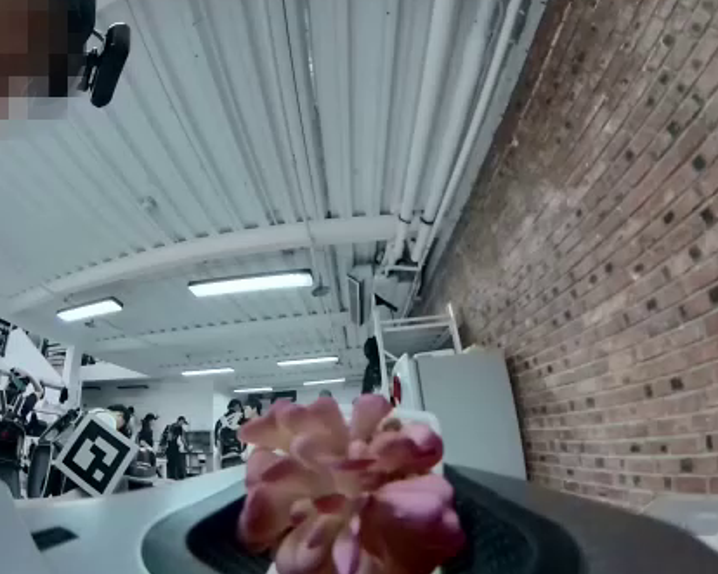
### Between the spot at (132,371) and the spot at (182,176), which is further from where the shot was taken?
spot at (132,371)

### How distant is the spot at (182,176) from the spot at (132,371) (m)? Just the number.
4.44

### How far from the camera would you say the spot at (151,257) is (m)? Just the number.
2.22

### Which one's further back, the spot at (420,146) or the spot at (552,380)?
spot at (420,146)

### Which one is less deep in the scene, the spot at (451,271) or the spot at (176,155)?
spot at (176,155)

